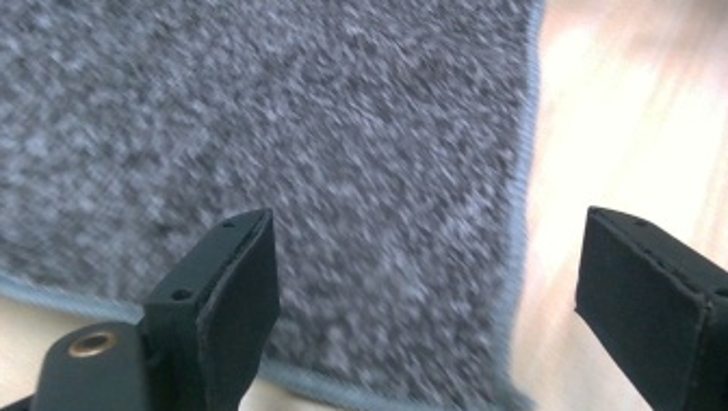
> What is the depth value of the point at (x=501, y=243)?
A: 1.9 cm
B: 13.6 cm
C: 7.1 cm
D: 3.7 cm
B
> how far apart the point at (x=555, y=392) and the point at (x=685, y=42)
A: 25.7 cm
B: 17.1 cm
B
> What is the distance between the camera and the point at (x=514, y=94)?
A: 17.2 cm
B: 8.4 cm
A
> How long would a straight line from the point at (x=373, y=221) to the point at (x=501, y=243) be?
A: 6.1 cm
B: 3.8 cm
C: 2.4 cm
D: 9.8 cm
B
